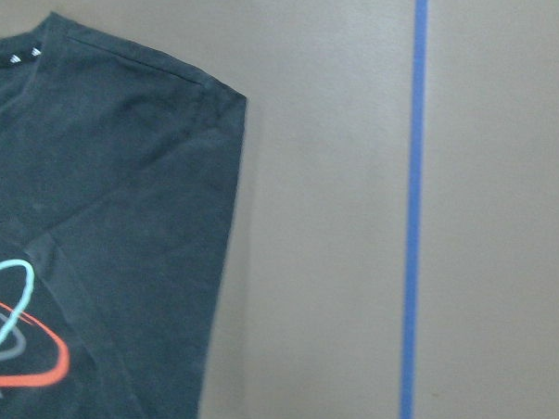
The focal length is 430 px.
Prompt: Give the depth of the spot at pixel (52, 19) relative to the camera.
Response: 34.7 cm

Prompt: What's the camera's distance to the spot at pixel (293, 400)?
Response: 31.9 cm

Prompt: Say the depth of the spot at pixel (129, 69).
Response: 35.1 cm

